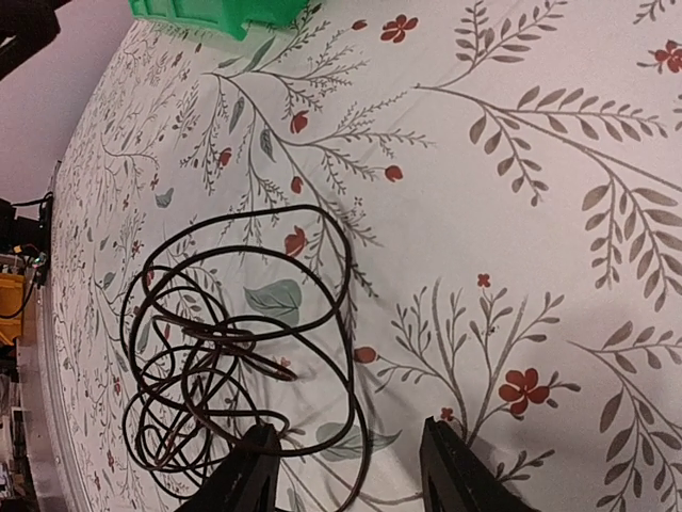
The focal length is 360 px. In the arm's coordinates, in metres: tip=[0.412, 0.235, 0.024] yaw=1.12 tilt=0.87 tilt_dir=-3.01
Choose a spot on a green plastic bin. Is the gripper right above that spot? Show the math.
Green plastic bin: pixel (221, 15)
Going straight down, the gripper lands at: (376, 427)
Gap right in the picture ~ -0.055 m
Gap up in the picture ~ 0.182 m
Picture right, in the arm's axes = (cos(yaw), sin(yaw)) = (cos(1.12), sin(1.12)) = (0.436, 0.900)
Picture up, in the arm's axes = (-sin(yaw), cos(yaw)) = (-0.900, 0.436)
Move = gap right * picture right + gap up * picture up = -0.055 * (0.436, 0.900) + 0.182 * (-0.900, 0.436) = (-0.188, 0.030) m
Goal = tip + move = (0.412, 0.235) + (-0.188, 0.030) = (0.224, 0.265) m
Length of the move = sqrt((-0.188)**2 + 0.030**2) = 0.190 m
Lined up (within 0.02 m)? 0.190 >= 0.02, so no
